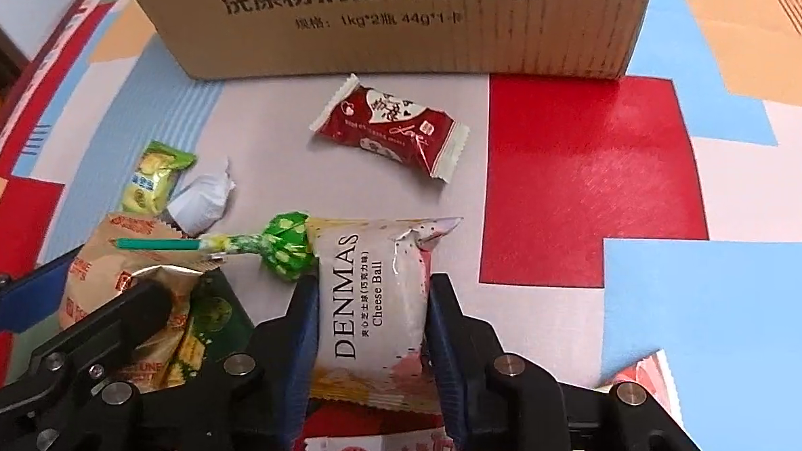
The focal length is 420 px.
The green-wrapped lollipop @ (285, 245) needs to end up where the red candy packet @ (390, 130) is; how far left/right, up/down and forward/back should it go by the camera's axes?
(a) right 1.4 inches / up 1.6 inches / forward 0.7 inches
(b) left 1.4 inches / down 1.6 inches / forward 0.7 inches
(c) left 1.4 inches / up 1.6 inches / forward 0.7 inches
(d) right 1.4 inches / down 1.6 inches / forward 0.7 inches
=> (a)
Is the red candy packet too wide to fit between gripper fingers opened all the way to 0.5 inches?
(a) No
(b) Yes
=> (b)
